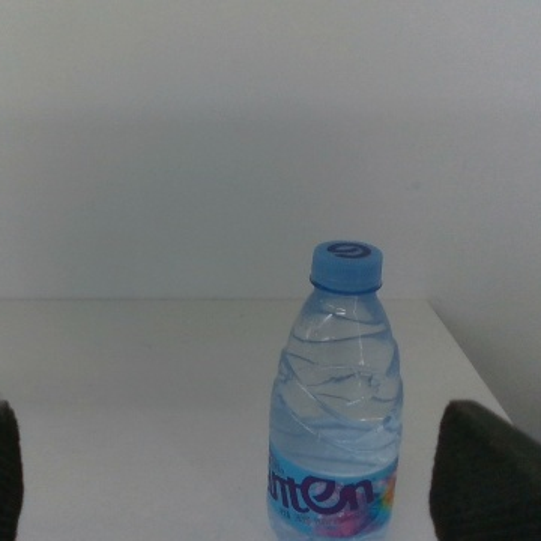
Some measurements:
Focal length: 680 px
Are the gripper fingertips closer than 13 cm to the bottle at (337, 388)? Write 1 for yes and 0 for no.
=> 0
